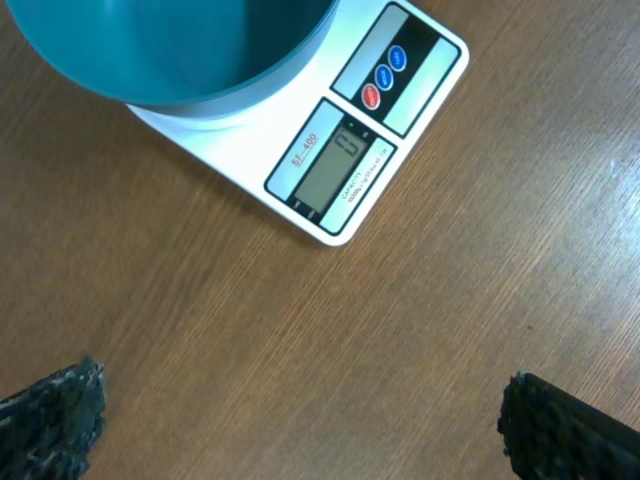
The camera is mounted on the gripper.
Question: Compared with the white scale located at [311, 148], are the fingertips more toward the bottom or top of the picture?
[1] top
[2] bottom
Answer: 2

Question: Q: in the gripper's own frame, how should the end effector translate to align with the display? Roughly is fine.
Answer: 0.02m to the right / 0.00m up

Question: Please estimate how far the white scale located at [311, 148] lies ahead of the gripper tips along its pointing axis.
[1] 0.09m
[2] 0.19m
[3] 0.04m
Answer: 2

